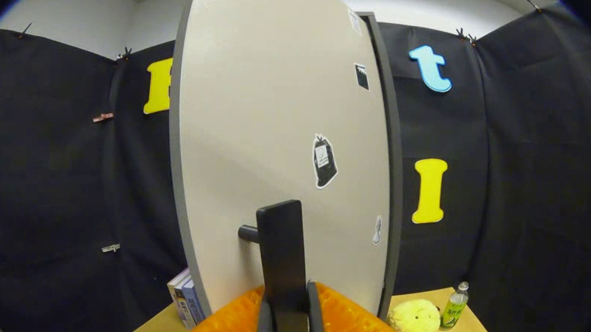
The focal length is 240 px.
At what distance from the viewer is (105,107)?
90.7 centimetres

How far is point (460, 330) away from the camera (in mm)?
439

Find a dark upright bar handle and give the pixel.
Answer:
[281, 256]

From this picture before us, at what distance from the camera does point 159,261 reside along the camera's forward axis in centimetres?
88.0

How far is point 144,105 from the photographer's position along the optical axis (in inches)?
36.59

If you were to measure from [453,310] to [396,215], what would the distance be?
463mm

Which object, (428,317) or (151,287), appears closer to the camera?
(428,317)

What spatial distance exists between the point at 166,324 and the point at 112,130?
39.38 inches

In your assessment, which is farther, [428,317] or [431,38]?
[431,38]

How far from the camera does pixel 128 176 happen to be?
0.904m

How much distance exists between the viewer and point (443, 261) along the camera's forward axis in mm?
887

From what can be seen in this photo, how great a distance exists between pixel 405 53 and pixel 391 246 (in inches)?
37.93

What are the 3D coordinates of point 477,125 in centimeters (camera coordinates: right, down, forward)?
(83.4, -23.3, 87.4)

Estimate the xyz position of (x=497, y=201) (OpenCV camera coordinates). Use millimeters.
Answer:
(914, 157, 808)

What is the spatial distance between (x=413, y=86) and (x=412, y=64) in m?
0.125

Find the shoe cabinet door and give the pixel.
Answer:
[272, 130]

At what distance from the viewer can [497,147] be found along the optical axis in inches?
32.37

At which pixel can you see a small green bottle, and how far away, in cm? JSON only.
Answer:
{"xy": [454, 307], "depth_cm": 46.2}

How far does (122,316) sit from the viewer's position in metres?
0.740
